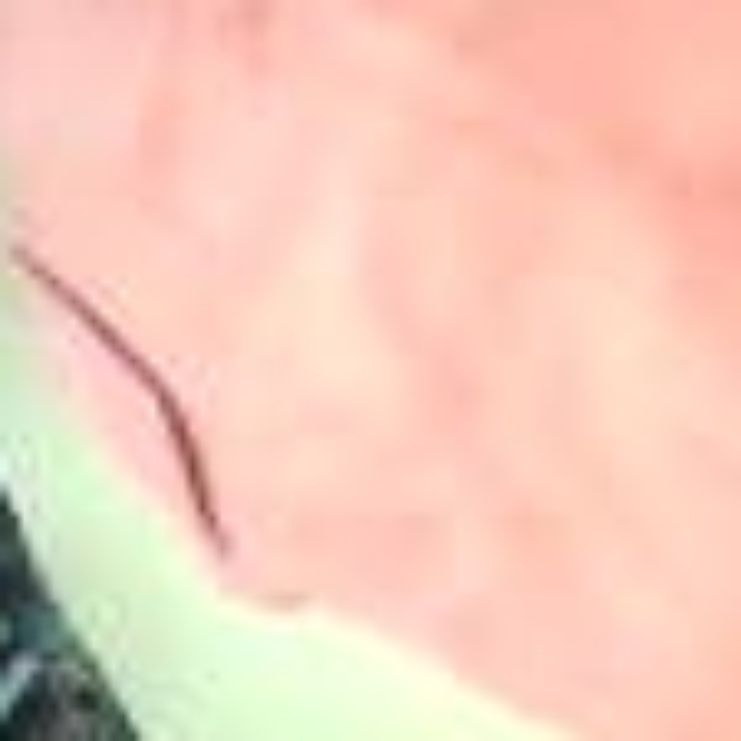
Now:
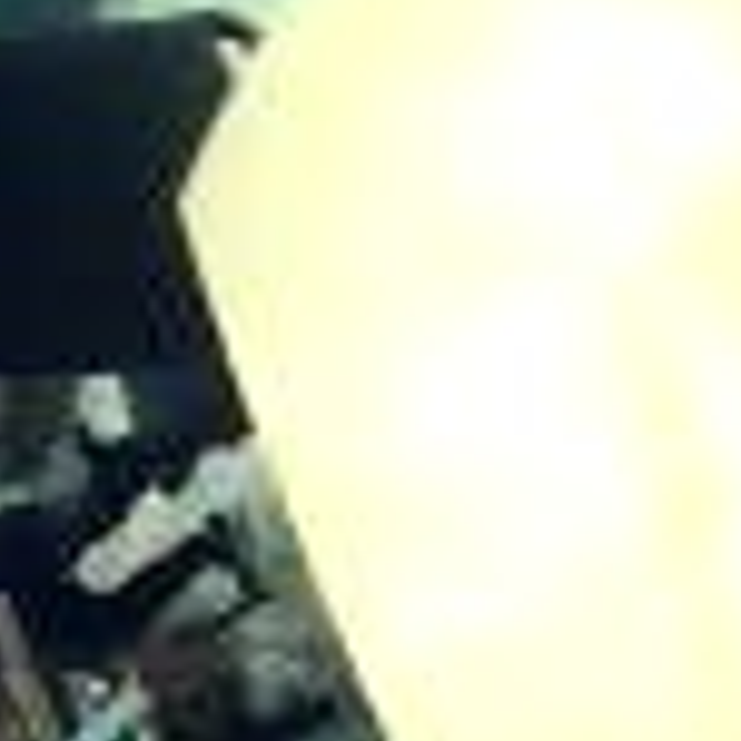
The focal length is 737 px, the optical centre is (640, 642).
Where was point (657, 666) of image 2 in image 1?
[43, 370]
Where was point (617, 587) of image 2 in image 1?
[23, 327]
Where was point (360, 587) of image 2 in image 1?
out of view
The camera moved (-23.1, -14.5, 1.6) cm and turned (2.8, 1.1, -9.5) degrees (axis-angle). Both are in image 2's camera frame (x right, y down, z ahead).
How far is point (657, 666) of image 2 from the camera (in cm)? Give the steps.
Match in image 1: (43, 370)
Lens distortion: too large to triangulate
Depth: about 22.3 cm
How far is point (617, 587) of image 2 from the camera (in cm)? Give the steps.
Match in image 1: (23, 327)
Lens distortion: too large to triangulate
Depth: about 22.3 cm
